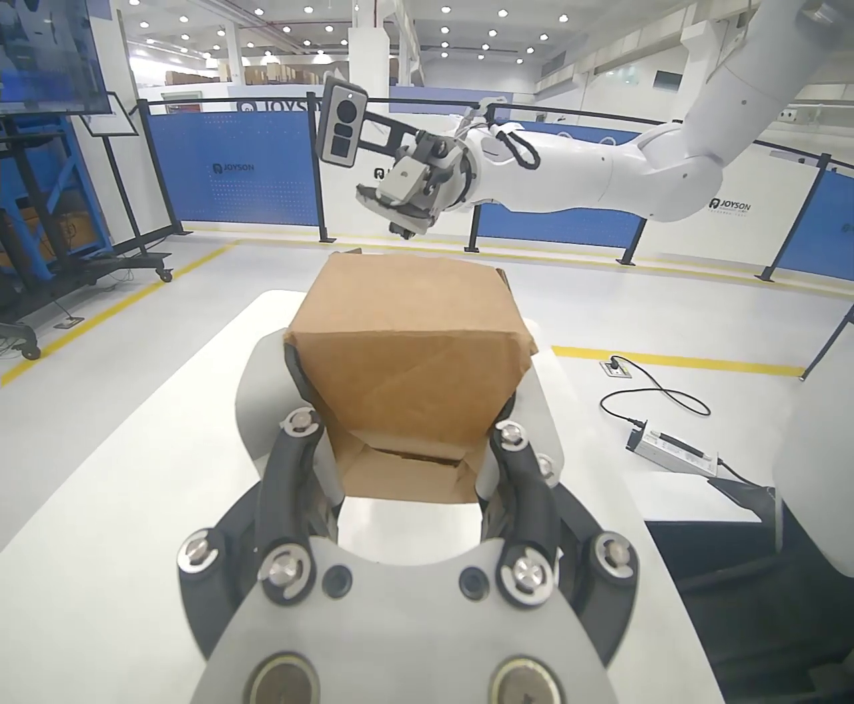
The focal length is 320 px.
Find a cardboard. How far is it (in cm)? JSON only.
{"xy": [413, 351], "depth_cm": 9.1}
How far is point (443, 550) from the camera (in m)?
0.282
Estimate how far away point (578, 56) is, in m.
4.637
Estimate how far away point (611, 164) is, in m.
0.342
